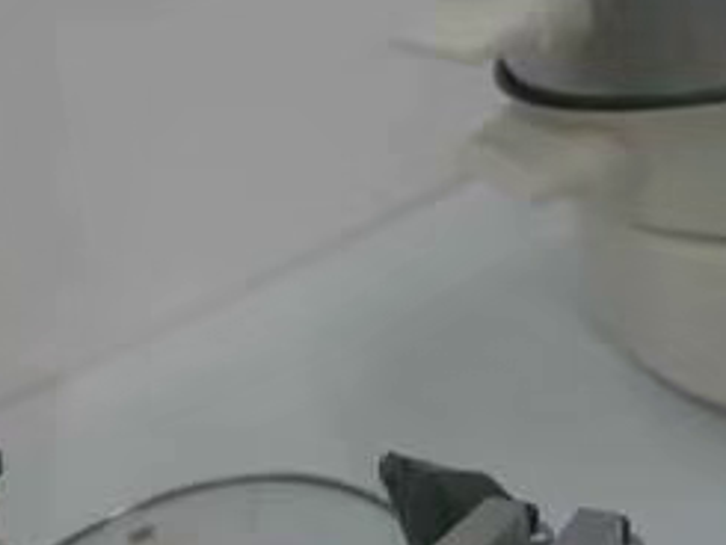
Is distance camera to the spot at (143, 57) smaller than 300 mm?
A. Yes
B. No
B
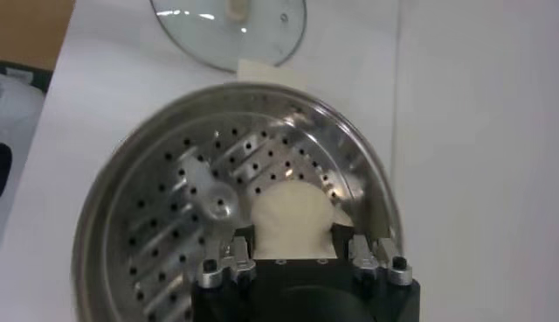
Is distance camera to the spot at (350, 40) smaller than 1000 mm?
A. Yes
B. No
A
